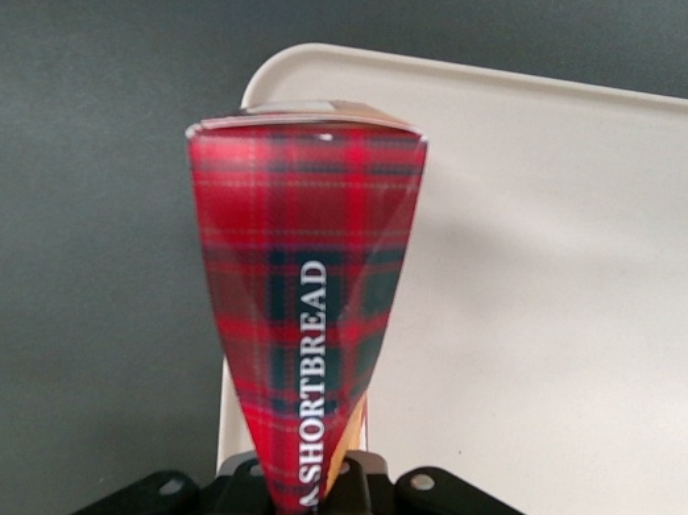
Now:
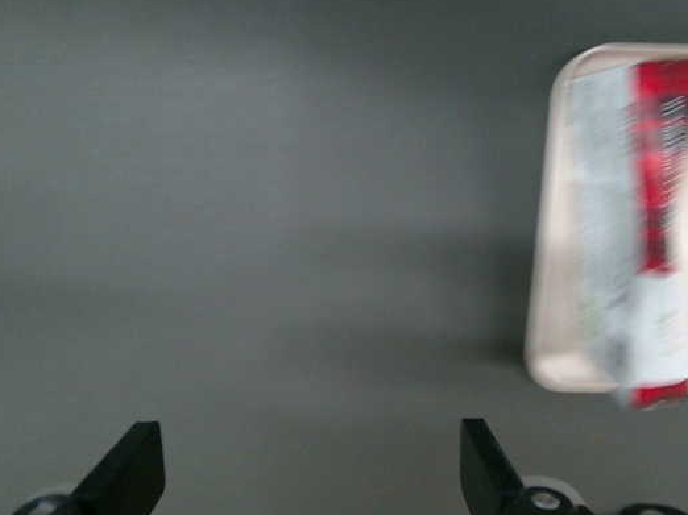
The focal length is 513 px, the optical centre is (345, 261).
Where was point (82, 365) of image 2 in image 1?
out of view
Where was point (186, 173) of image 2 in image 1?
out of view
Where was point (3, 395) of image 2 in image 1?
out of view
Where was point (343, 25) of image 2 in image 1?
out of view
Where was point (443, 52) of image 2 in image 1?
[58, 24]
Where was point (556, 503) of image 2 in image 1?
on the gripper
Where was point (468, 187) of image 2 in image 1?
[113, 250]
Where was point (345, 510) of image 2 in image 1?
out of view
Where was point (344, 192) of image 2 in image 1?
out of view
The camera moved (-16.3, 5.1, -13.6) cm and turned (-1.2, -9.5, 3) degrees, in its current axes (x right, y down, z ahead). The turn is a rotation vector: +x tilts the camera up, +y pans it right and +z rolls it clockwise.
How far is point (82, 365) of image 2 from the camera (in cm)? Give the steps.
Match in image 1: out of view, so can't triangulate
Estimated depth ≈ 42.3 cm
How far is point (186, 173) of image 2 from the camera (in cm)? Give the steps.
Match in image 1: out of view, so can't triangulate
Estimated depth ≈ 38.9 cm
